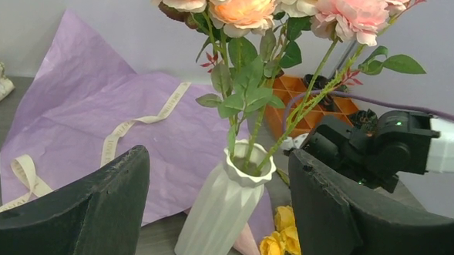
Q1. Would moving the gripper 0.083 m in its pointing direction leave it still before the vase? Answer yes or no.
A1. Yes.

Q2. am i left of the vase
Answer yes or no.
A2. Yes.

